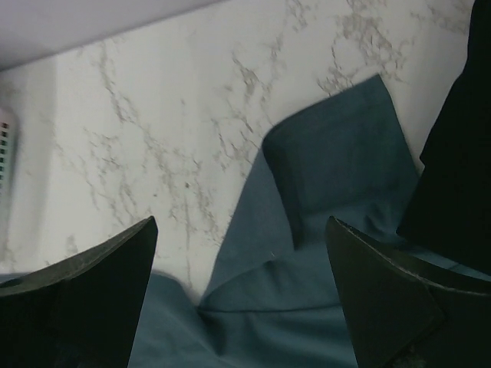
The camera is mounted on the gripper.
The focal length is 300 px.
* **left or right the black shirt near x=460, y=153:** right
* **tool tip to the black shirt near x=460, y=153 along axis (millimeters):** 48
